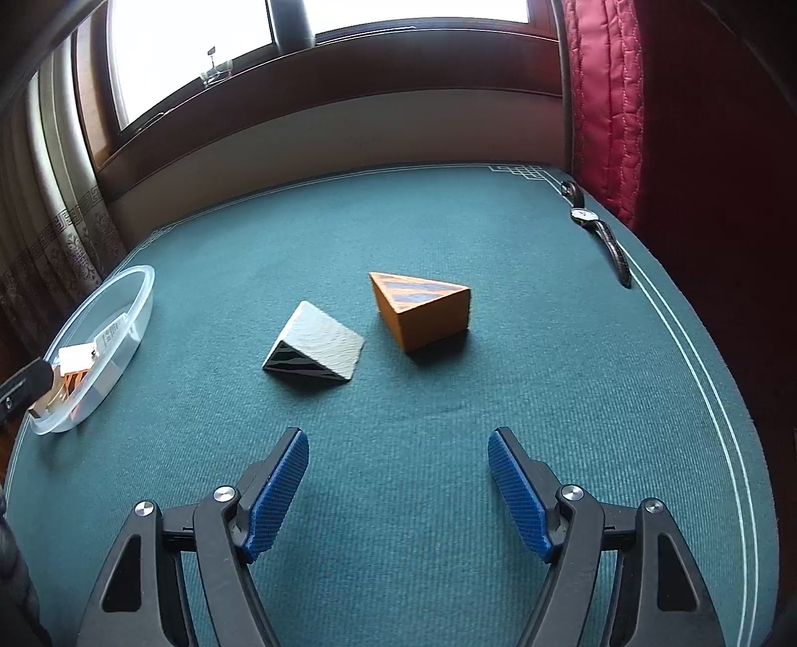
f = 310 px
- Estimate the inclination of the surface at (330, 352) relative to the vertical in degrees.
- 46 degrees
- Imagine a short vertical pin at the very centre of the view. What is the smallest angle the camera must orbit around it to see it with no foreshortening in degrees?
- 45 degrees
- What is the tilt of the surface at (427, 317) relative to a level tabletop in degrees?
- 87 degrees
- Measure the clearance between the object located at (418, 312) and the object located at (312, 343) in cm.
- 1.6 cm
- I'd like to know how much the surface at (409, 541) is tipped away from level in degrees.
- 0 degrees
